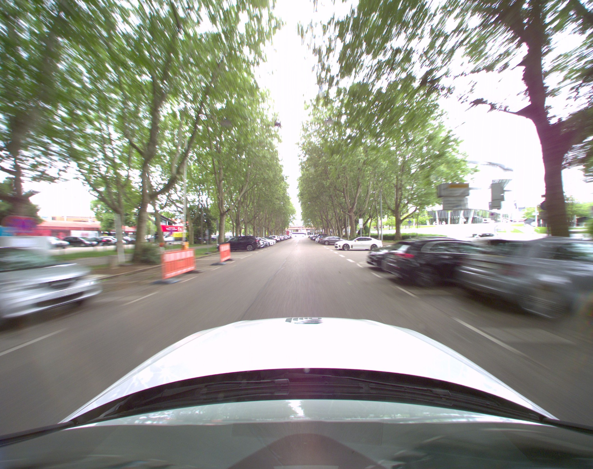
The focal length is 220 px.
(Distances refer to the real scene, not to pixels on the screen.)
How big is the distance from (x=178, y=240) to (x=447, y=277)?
43158 mm

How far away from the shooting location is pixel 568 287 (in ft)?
13.7

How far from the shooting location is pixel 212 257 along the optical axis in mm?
18725

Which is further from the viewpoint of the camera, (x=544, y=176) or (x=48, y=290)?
(x=544, y=176)

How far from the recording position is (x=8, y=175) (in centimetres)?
2865

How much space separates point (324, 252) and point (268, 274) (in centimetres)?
1071

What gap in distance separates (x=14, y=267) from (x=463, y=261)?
10.1 metres

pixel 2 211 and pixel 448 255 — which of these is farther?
pixel 2 211

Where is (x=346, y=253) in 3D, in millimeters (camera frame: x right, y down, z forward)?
(3743, 1649, 17973)

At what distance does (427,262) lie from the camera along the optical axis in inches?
251

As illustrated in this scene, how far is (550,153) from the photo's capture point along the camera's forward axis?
6.77 metres

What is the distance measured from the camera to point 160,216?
92.3 feet

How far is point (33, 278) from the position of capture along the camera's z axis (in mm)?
4326

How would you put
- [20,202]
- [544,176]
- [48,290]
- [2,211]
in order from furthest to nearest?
[2,211], [20,202], [544,176], [48,290]

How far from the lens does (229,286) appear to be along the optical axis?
22.5ft

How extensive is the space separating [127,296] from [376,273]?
26.8 ft

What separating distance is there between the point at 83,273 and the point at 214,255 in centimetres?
1535

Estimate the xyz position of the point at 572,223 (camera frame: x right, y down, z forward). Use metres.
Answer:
(8.05, -0.29, 6.58)

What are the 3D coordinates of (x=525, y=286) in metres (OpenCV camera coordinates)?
(4.26, 1.00, 4.20)

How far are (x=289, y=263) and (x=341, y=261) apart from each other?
2955 mm

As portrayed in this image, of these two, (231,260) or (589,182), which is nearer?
(231,260)

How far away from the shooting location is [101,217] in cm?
4089

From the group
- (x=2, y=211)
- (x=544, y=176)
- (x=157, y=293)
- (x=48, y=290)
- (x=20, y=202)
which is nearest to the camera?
(x=48, y=290)
